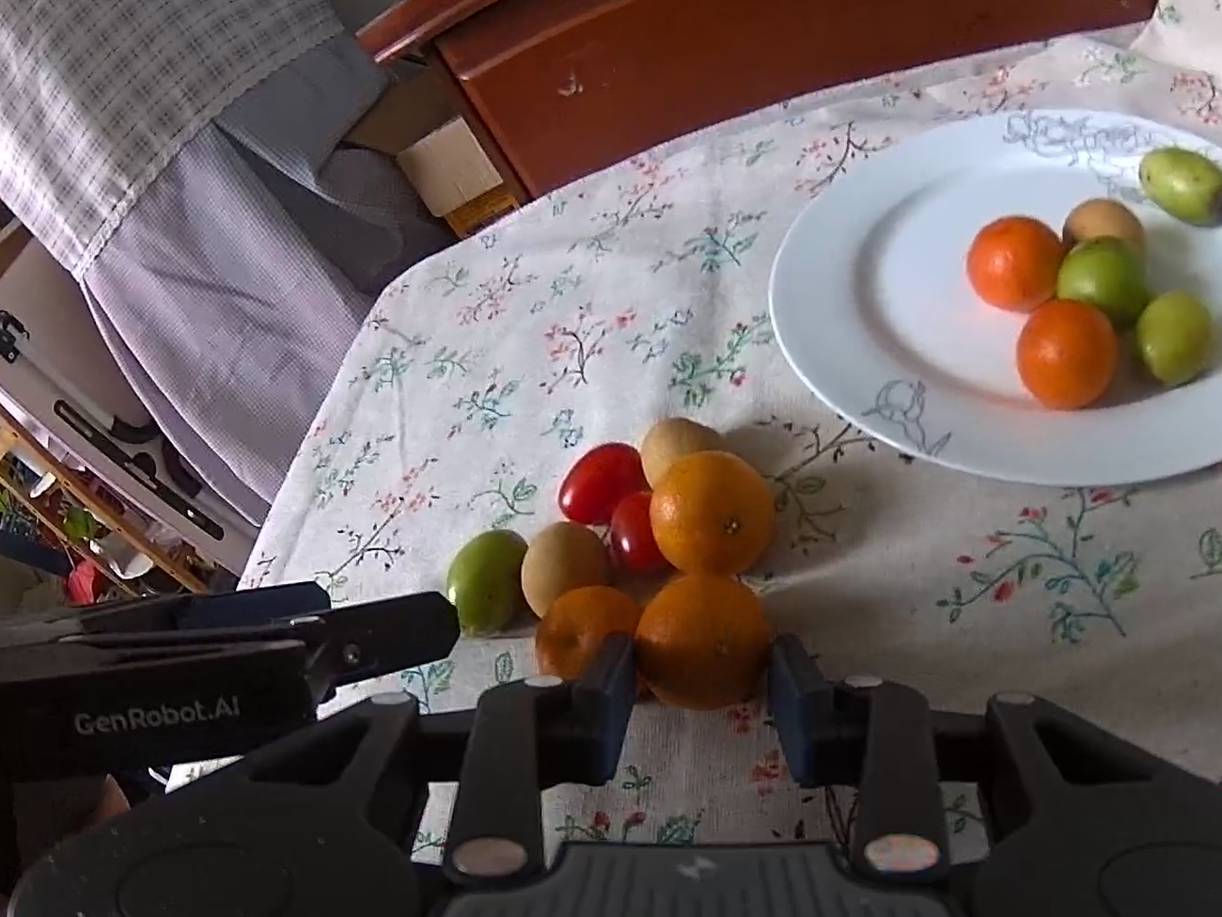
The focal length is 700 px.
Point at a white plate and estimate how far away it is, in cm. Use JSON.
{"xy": [879, 319], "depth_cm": 22.5}
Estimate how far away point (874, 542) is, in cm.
18.3
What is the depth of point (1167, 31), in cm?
25.3
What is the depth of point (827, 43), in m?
0.316
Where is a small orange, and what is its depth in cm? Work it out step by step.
Pixel: (706, 633)
Endpoints: (704, 575), (704, 709)
Apparent size = 709 - 575 = 134 px
Physical size ≈ 2.8 cm
Depth = focal length × physical size / apparent size = 700 × 2.8 / 134 = 14.6 cm
